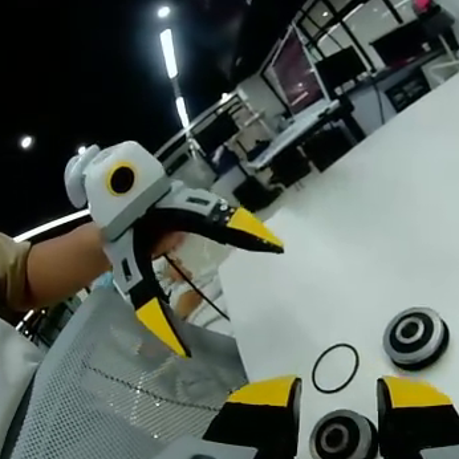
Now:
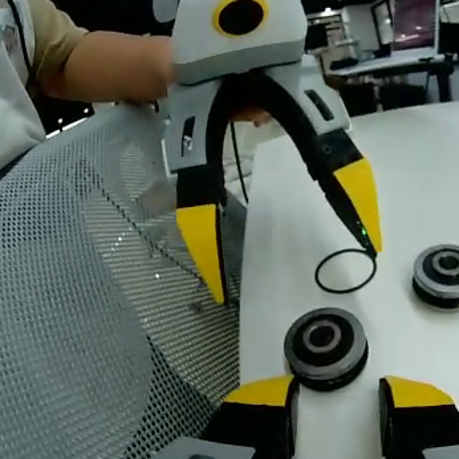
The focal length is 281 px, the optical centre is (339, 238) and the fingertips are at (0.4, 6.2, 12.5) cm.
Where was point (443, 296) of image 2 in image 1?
[417, 361]
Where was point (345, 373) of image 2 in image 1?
out of view
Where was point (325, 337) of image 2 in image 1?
[337, 438]
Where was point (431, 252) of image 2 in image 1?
[392, 328]
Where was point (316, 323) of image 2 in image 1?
[326, 428]
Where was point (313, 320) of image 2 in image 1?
[324, 427]
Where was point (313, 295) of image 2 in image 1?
[317, 401]
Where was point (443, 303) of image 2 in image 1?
[420, 365]
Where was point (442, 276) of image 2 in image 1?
[409, 345]
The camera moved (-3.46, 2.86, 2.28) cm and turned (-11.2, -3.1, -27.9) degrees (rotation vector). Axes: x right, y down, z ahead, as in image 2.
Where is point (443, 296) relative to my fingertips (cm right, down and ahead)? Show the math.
In image 1: (417, 361)
Lens distortion: too large to triangulate
Estimated depth ≈ 14.4 cm
Right of the camera ≈ 5.7 cm
Down from the camera ≈ 3.2 cm
From the fingertips = (right, down, depth) − fingertips = (5.7, 3.2, 14.4) − (0.4, 6.2, 12.5) = (5.3, -3.0, 1.9) cm
If I closed now, would that point be between the fingertips? no
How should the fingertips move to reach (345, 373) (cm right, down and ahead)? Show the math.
In image 1: out of view, so can't triangulate
Estimated depth ≈ 11.9 cm
Right of the camera ≈ 0.3 cm
Down from the camera ≈ 6.2 cm
From the fingertips = (right, down, depth) − fingertips = (0.3, 6.2, 11.9) − (0.4, 6.2, 12.5) = (-0.1, 0.0, -0.6) cm
If I closed now, would that point be between the fingertips? yes
